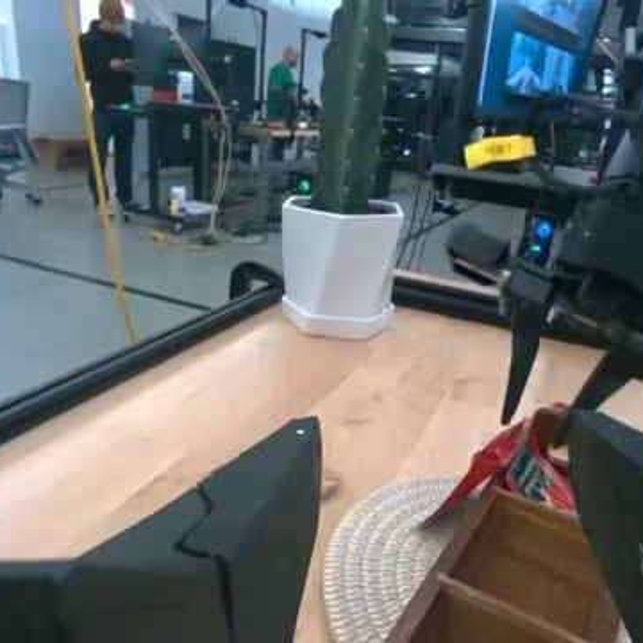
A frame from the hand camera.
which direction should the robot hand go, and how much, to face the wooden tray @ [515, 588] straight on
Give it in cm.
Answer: right by 5.5 centimetres, down by 17.3 centimetres
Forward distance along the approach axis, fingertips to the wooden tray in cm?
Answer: 13.7 centimetres
